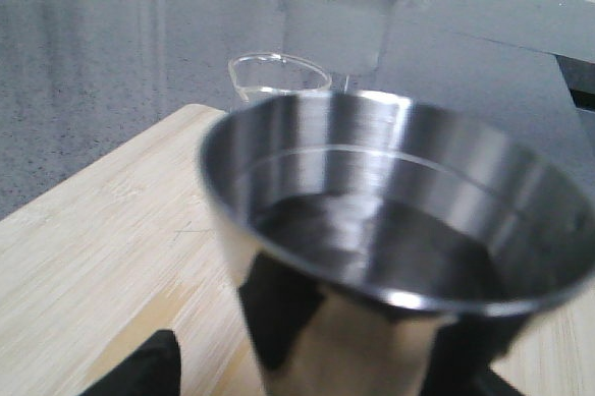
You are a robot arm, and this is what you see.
- To center the gripper on the jigger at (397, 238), go left or right?
= right
- How far back from the lens is the jigger (inches)? Digits only.
= 4.1
